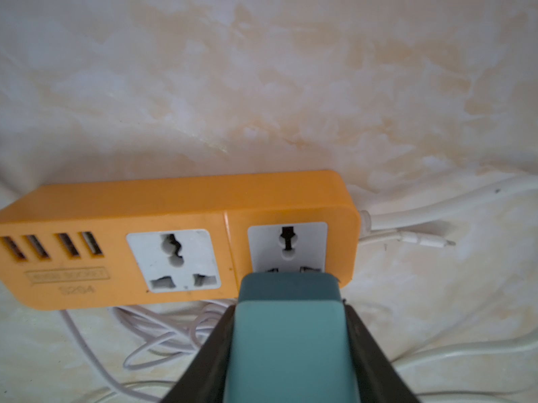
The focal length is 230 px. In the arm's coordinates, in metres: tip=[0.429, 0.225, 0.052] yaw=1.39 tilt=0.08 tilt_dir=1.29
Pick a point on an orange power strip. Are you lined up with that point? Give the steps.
Orange power strip: at (127, 242)
Going straight down, the gripper lands at: (285, 251)
Offset right in the image ≈ -0.065 m
Offset up in the image ≈ 0.030 m
Image right, in the arm's axes = (cos(yaw), sin(yaw)) = (cos(1.39), sin(1.39)) = (0.180, 0.984)
Image up, in the arm's axes = (-sin(yaw), cos(yaw)) = (-0.984, 0.180)
Move = offset right * image right + offset up * image up = -0.065 * (0.180, 0.984) + 0.030 * (-0.984, 0.180) = (-0.041, -0.059) m
New position = tip + move = (0.429, 0.225) + (-0.041, -0.059) = (0.388, 0.166) m
Length of the move = sqrt((-0.041)^2 + (-0.059)^2) = 0.072 m
Lined up (within 0.02 m)? 0.072 >= 0.02, so no
